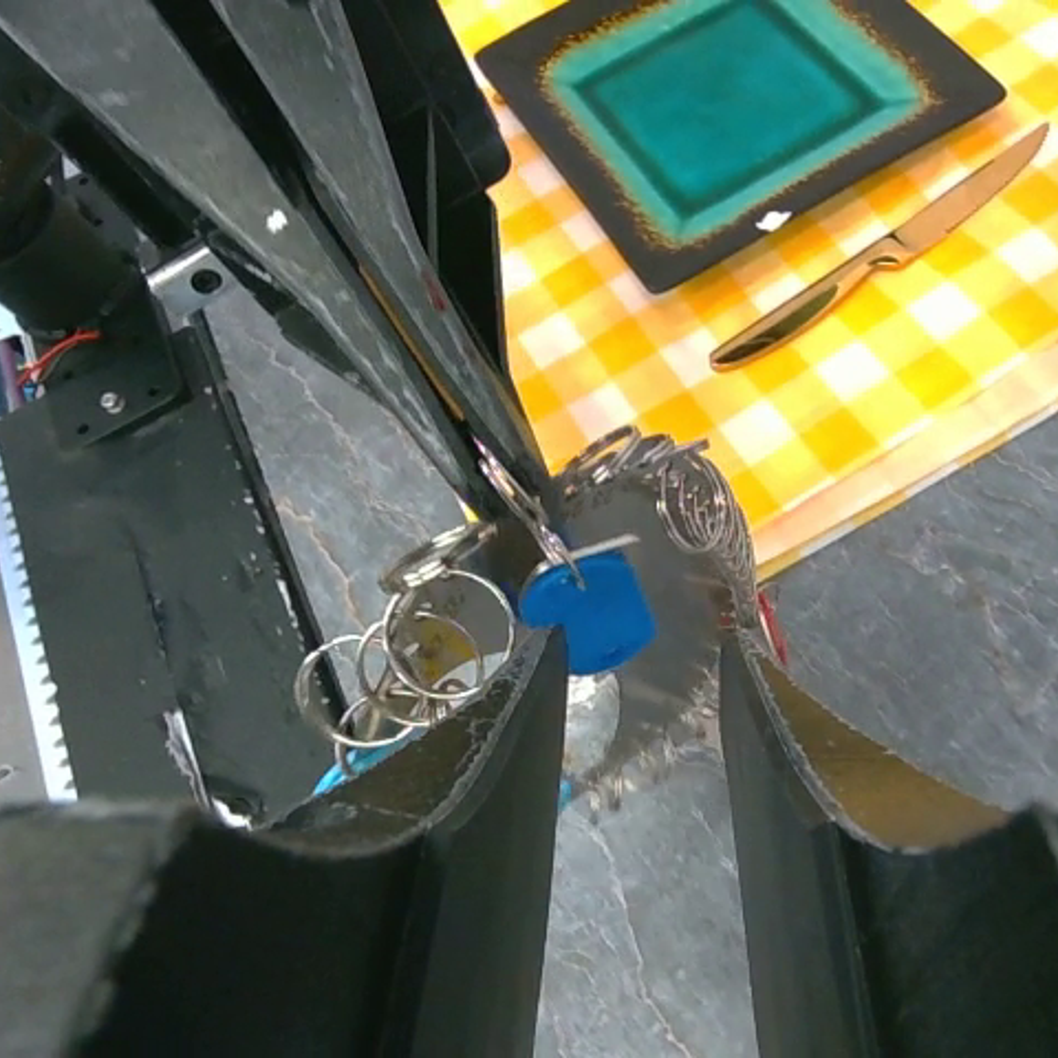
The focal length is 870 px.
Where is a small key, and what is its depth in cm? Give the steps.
Pixel: (602, 611)
Opposite edges: (531, 625), (642, 597)
Size in the image = √((642 - 531)² + (625 - 597)²) = 114 px
True size ≈ 2.1 cm
Depth = focal length · true size / size in the image = 870 · 2.1 / 114 = 16.0 cm
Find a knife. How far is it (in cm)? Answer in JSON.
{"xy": [926, 230], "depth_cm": 41.6}
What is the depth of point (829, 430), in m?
0.382
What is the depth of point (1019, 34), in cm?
45.7
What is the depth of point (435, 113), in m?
0.163
